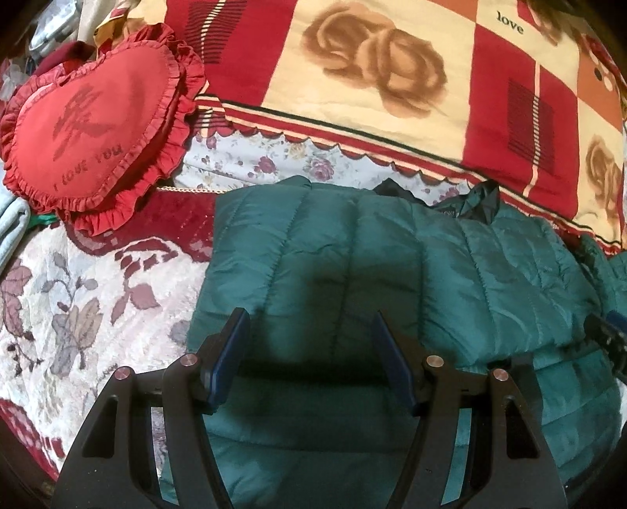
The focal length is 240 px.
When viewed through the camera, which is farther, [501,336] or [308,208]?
[308,208]

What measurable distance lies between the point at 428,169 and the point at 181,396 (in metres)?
0.32

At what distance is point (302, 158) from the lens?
0.29 m

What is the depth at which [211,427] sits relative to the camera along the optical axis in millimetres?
103

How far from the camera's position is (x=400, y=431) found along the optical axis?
9.8 cm

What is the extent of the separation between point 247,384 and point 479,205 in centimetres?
31.1

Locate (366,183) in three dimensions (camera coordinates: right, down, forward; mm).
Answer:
(73, -95, 298)

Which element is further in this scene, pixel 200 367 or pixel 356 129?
pixel 356 129

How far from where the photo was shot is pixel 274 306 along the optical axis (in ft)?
0.46

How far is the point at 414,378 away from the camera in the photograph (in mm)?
68

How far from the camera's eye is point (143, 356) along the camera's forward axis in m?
0.16

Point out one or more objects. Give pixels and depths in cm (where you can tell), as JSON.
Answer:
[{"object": "red heart-shaped frilled cushion", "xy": [90, 121]}, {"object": "floral bedspread", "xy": [78, 305]}, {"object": "teal quilted puffer jacket", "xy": [352, 250], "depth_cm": 16.0}]

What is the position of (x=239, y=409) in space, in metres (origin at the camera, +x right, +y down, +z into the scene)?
(-0.039, 0.085, 0.110)

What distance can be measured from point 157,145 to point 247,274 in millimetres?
294

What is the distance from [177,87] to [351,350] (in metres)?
0.41

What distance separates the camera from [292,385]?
0.12 meters

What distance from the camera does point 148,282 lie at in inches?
8.93

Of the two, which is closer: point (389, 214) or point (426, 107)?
point (389, 214)
